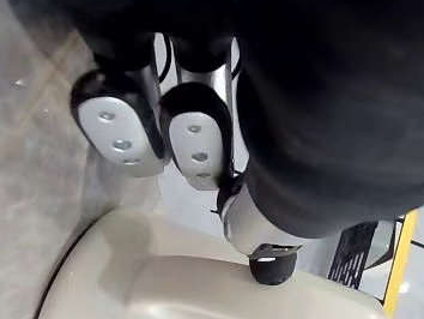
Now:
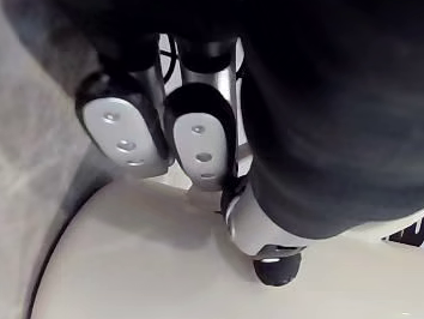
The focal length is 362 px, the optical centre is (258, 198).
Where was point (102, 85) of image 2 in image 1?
on the gripper
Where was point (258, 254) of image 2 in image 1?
on the gripper
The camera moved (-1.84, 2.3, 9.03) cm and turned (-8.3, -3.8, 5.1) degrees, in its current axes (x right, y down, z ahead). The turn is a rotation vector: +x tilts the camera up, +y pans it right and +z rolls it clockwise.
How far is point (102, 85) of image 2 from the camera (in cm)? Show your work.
In image 1: it moves with the camera, so can't triangulate
Estimated depth ~ 9.7 cm
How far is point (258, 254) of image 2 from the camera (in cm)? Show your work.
In image 1: it moves with the camera, so can't triangulate
Estimated depth ~ 11.2 cm
